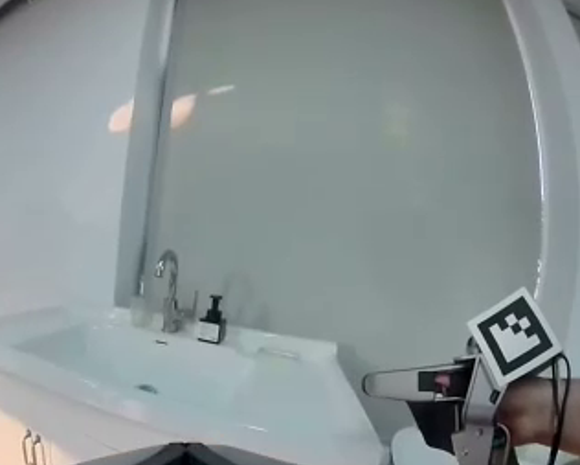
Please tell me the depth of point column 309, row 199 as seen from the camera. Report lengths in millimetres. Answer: 1022
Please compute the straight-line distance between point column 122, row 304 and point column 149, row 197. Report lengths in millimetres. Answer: 453
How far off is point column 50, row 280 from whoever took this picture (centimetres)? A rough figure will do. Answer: 85
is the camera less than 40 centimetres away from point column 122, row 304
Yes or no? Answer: no
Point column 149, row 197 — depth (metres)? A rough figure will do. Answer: 1.04
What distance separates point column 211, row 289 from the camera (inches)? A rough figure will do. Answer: 38
